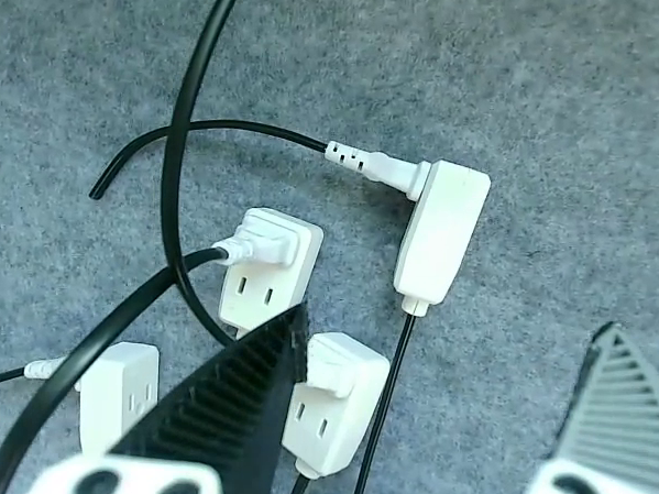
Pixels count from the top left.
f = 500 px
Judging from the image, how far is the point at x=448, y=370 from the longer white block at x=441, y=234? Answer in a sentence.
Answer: As the crow flies, the point at x=448, y=370 to the longer white block at x=441, y=234 is 6.0 centimeters.
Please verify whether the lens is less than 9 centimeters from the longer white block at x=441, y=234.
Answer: no
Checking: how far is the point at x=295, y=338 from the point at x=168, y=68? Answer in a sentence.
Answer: Measured point to point, the point at x=295, y=338 and the point at x=168, y=68 are 14.7 centimeters apart.
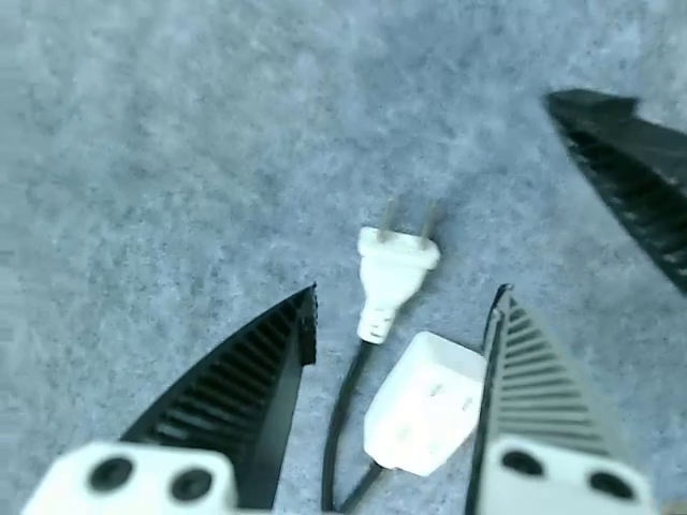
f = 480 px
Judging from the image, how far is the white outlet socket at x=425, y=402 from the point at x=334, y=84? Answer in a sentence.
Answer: As the crow flies, the white outlet socket at x=425, y=402 to the point at x=334, y=84 is 10.1 centimeters.
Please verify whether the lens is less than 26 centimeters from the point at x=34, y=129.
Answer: yes
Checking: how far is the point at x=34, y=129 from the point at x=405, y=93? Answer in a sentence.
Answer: Measured point to point, the point at x=34, y=129 and the point at x=405, y=93 are 10.8 centimeters apart.
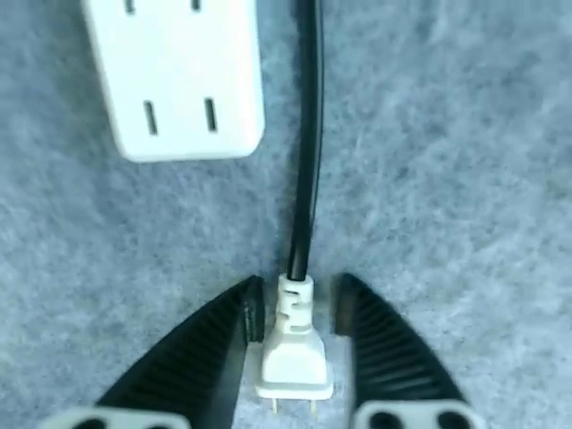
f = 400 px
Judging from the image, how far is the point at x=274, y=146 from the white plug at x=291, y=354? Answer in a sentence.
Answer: As the crow flies, the point at x=274, y=146 to the white plug at x=291, y=354 is 6.2 centimeters.
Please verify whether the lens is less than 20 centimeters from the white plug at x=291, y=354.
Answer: yes
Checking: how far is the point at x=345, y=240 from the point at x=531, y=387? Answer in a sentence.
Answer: Measured point to point, the point at x=345, y=240 and the point at x=531, y=387 are 7.9 centimeters apart.
